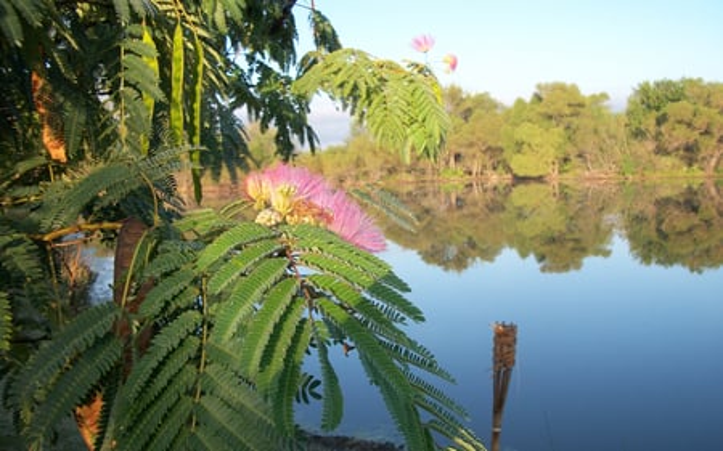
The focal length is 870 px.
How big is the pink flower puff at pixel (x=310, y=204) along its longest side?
0.085 metres
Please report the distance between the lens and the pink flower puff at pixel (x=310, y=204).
0.487 metres
